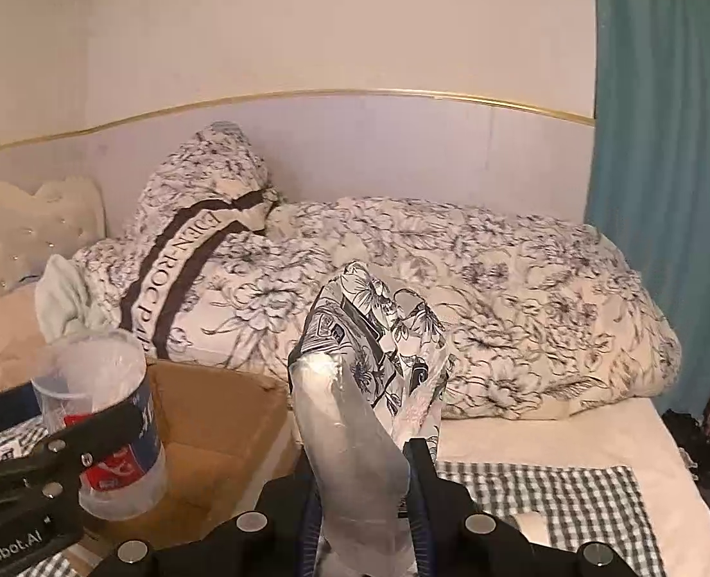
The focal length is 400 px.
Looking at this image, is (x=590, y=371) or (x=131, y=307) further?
(x=131, y=307)

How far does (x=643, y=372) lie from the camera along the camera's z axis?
57.8cm

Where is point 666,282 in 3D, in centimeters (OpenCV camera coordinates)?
(112.6, -6.9, 111.9)

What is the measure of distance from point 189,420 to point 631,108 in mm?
1456

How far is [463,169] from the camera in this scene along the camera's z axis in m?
1.176

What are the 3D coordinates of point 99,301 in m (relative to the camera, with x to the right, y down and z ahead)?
(-0.502, 0.007, 0.665)

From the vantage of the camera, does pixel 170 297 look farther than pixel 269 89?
No

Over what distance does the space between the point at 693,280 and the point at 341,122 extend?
1.384 metres

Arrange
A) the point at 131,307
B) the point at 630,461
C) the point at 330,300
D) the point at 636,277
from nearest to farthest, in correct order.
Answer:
the point at 330,300 → the point at 630,461 → the point at 131,307 → the point at 636,277

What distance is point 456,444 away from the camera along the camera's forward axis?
21.70 inches

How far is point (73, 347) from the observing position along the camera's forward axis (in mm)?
163

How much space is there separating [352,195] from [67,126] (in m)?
1.392

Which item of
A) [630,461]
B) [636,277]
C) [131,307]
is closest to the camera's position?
[630,461]

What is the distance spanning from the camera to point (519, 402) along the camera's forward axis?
57.9 cm

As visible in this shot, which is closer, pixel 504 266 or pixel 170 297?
pixel 170 297

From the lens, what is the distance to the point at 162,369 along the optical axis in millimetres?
489

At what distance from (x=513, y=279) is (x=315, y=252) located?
0.380 metres

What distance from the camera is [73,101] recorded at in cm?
136.2

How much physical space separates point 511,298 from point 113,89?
5.847ft

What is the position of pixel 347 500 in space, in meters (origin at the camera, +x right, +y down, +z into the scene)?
(-0.002, 0.058, 0.098)

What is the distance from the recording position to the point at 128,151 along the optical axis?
1.457 m

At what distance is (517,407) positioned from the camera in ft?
1.909

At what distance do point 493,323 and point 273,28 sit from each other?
1.219 metres
